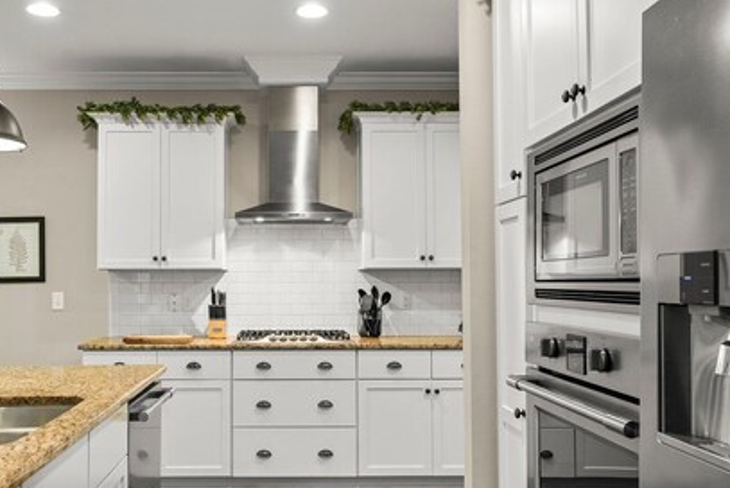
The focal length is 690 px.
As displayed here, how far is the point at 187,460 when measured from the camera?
4041 millimetres

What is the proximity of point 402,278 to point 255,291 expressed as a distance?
1039 millimetres

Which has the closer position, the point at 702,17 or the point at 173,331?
the point at 702,17

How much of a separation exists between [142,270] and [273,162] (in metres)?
1.13

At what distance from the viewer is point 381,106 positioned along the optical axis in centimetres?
468

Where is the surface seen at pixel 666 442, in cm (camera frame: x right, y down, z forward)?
(47, 31, 112)

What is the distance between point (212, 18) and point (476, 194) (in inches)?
84.5

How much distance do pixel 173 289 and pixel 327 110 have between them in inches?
65.7

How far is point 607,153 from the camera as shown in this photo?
1546 millimetres

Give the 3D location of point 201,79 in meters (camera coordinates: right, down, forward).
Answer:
(-1.13, -1.13, 4.74)

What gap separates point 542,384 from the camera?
6.17ft

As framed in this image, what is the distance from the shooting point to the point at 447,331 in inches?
193

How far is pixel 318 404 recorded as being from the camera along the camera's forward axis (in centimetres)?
415

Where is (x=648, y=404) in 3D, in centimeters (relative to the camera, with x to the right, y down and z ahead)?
(47, 27, 119)

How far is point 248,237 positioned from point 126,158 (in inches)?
38.8

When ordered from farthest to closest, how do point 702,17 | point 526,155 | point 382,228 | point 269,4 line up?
point 382,228
point 269,4
point 526,155
point 702,17

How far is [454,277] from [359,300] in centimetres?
69

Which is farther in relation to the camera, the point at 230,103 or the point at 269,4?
the point at 230,103

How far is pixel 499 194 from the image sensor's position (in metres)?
2.37

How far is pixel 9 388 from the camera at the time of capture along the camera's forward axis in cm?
217

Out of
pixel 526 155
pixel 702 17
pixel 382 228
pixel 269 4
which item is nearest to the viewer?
pixel 702 17

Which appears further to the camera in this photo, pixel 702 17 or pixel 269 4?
pixel 269 4

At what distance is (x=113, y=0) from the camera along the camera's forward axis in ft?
11.8
